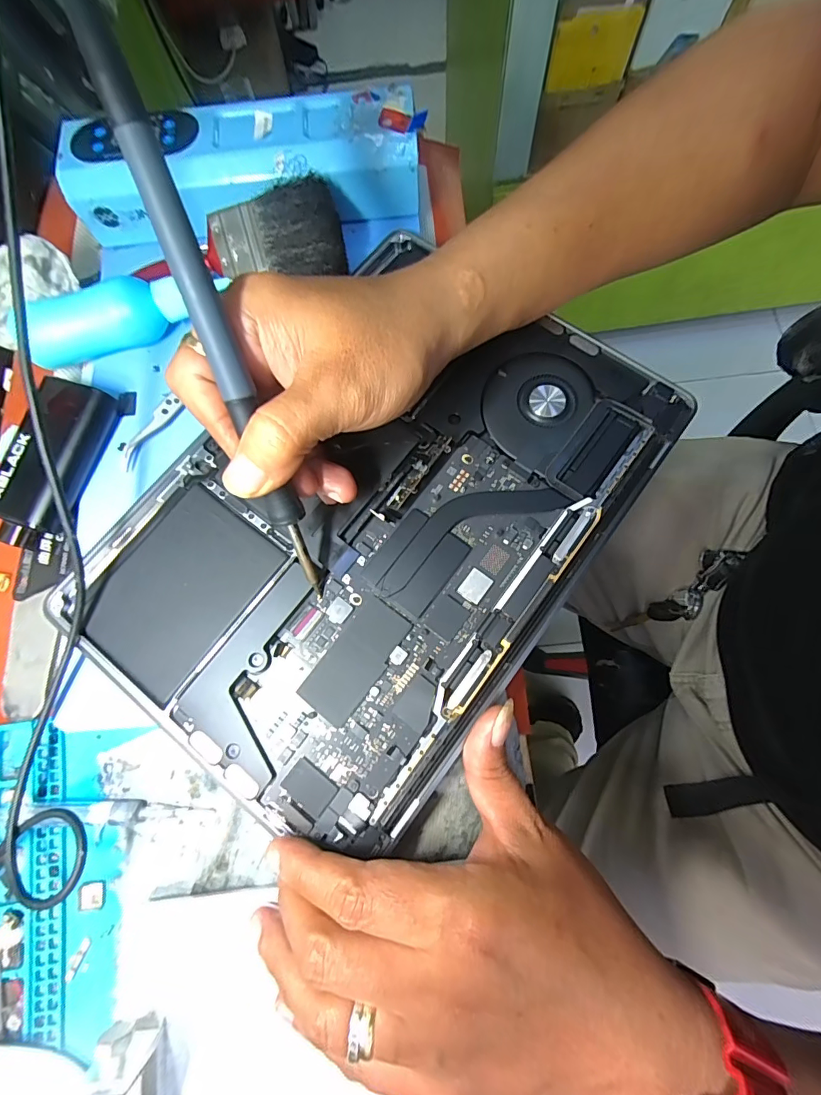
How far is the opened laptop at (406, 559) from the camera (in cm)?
23.5
